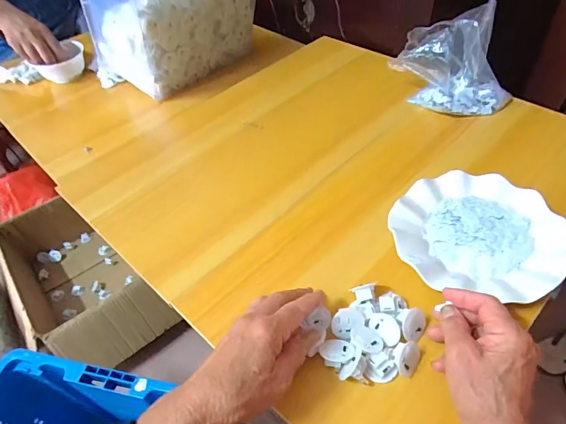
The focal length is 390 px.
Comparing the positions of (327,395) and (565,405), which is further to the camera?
(565,405)

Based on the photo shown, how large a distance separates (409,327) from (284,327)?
130 mm

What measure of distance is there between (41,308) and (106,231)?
22.43 inches

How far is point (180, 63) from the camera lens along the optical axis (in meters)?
0.79

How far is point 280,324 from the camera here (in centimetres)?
31.0

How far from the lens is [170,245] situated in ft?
1.63

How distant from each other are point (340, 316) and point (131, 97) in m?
0.71

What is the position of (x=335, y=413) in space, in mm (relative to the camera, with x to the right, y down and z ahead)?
(48, 180, 330)

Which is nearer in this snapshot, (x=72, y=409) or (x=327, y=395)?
(x=327, y=395)

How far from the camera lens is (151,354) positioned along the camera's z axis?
943 mm

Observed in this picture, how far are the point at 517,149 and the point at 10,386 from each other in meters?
0.89

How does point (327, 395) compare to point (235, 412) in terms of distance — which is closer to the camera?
point (235, 412)

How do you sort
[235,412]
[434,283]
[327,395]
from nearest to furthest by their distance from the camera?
1. [235,412]
2. [327,395]
3. [434,283]

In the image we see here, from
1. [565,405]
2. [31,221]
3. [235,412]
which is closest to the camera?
[235,412]

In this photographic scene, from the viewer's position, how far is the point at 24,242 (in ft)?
3.86

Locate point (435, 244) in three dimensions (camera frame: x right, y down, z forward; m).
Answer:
(0.175, 0.038, 0.435)

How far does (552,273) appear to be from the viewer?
380mm

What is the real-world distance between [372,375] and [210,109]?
0.52 m

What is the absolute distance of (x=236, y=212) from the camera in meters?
0.52

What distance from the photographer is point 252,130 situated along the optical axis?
64.0 cm

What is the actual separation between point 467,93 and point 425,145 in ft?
0.39

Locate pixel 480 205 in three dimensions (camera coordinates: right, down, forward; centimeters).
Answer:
(23.9, -0.8, 45.8)

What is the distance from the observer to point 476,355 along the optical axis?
28.8cm
